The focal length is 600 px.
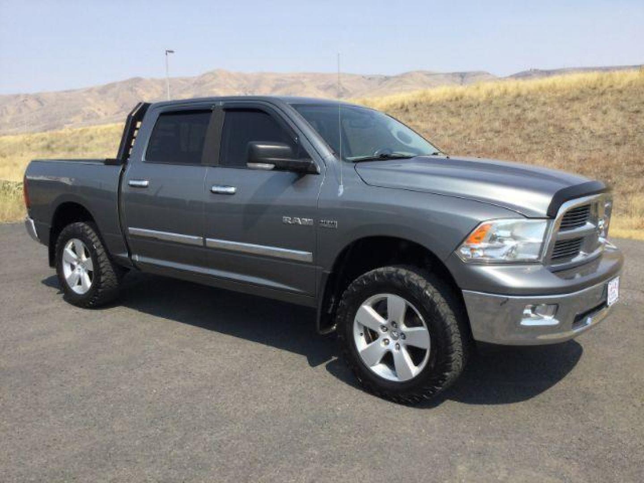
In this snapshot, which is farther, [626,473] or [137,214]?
[137,214]

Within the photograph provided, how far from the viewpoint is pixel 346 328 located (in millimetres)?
3926

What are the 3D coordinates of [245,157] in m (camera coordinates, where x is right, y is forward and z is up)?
(-0.58, 4.54, 0.63)

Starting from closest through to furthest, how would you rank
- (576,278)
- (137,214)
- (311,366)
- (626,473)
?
(626,473)
(576,278)
(311,366)
(137,214)

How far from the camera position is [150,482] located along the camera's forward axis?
289cm

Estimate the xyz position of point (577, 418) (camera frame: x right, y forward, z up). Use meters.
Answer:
(1.49, 3.53, -1.04)

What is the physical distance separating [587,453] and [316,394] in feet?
5.26

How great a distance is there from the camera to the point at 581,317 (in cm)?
358

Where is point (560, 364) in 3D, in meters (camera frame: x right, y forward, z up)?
(1.73, 4.36, -0.89)

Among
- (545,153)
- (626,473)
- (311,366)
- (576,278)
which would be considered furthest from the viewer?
(545,153)

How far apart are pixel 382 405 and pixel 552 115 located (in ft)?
83.4

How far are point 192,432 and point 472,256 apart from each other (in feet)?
6.07

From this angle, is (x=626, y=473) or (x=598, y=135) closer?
(x=626, y=473)

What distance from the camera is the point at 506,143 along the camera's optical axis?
80.1 feet

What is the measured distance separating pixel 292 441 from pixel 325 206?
1.50m

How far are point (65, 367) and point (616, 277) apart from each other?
12.6ft

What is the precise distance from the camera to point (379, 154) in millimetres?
4414

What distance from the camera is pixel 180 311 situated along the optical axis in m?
5.75

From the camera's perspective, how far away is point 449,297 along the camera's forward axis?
3.56m

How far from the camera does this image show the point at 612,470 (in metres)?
2.99

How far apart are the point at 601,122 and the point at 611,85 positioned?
5031 mm

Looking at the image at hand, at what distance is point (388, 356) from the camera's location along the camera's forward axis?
3920 millimetres

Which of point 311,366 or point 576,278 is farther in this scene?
point 311,366
